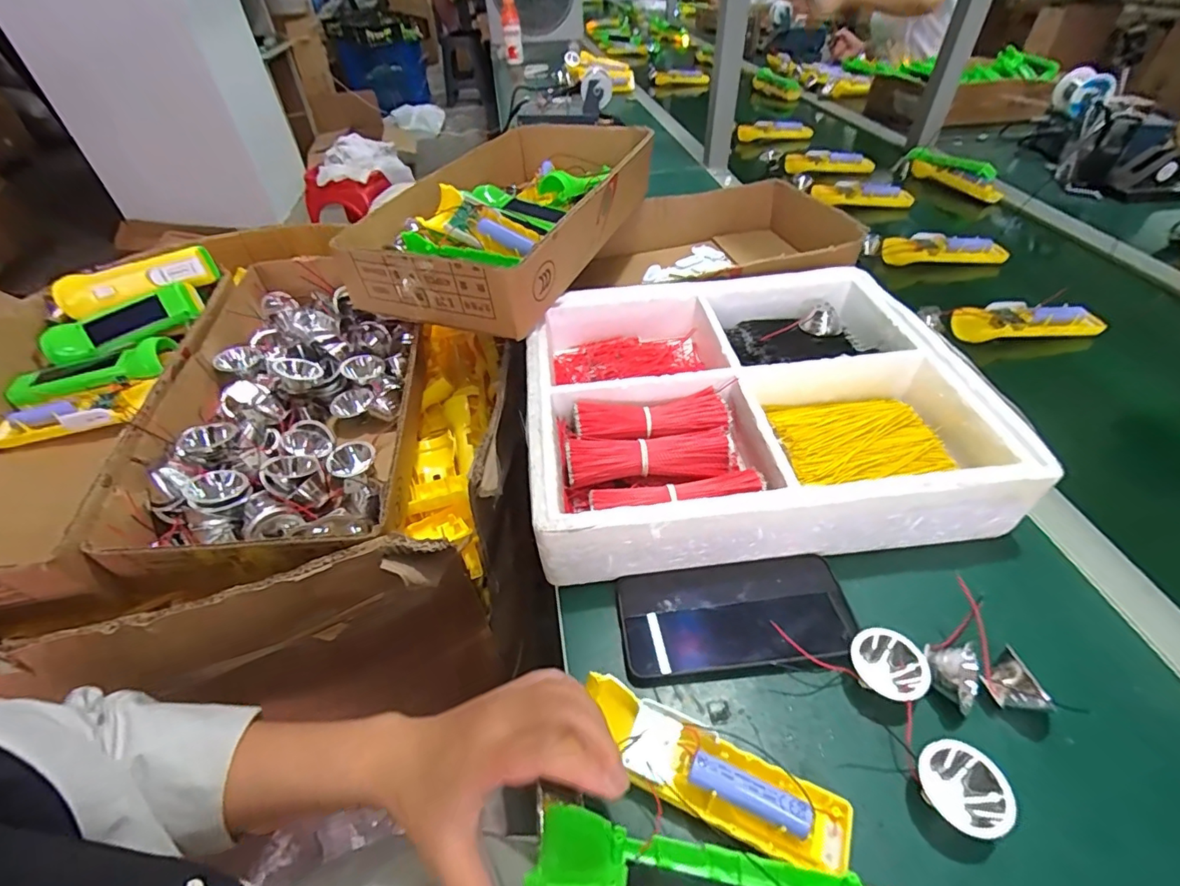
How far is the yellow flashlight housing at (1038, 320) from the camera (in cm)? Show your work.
Edges: (948, 329), (1102, 320)
Actual span across the line of sight ≈ 18.3 cm
Apparent span = √((1102 - 948)² + (329 - 320)²) = 154 px
Focal length ≈ 520 px
Depth = focal length · actual span / apparent span = 520 · 18.3 / 154 = 61.8 cm
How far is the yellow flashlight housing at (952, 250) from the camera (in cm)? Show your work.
Edges: (878, 254), (1008, 251)
Actual span across the line of sight ≈ 18.5 cm
Apparent span = √((1008 - 878)² + (254 - 251)²) = 130 px
Depth = focal length · actual span / apparent span = 520 · 18.5 / 130 = 74.0 cm
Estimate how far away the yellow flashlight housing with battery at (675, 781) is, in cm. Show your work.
Edges: (589, 693), (851, 832)
Actual span across the line of sight ≈ 17.5 cm
Apparent span = √((851 - 589)² + (832 - 693)²) = 297 px
Depth = focal length · actual span / apparent span = 520 · 17.5 / 297 = 30.6 cm
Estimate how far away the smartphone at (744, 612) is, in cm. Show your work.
Edges: (621, 634), (849, 606)
Actual span across the line of sight ≈ 17.1 cm
Apparent span = √((849 - 621)² + (634 - 606)²) = 230 px
Depth = focal length · actual span / apparent span = 520 · 17.1 / 230 = 38.7 cm
